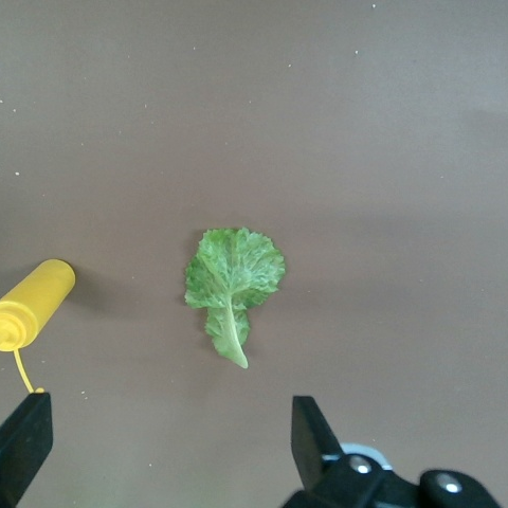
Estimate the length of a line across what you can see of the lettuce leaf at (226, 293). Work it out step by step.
True span ≈ 13.8 cm
Edges: (210, 335), (251, 231)
Span in the image = √((251 − 210)² + (335 − 231)²) = 112 px
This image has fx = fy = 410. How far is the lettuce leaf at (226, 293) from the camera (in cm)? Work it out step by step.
Depth = focal length × true span / span in the image = 410 × 13.8 / 112 = 50.5 cm
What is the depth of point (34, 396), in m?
0.145
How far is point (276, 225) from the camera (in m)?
0.489
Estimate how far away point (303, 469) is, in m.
0.131
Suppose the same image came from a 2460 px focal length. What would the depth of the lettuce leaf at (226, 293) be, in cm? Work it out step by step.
Depth = focal length × true span / span in the image = 2460 × 13.8 / 112 = 303.1 cm
